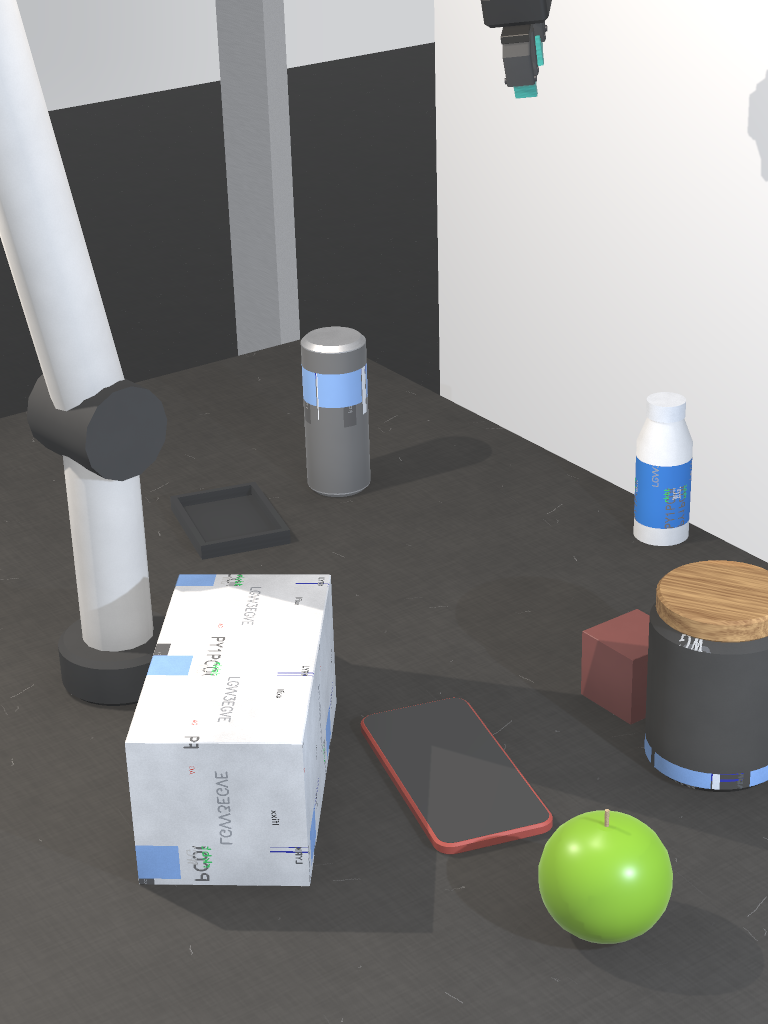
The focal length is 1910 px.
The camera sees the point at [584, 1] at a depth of 171 cm.
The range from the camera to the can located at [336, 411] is 155 cm.
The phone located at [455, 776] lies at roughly 120 cm from the camera.
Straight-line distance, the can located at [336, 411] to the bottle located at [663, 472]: 27 cm.
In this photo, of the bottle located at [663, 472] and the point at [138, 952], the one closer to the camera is the point at [138, 952].
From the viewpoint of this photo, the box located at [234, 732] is 109 cm away.
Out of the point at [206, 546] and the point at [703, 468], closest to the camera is the point at [206, 546].
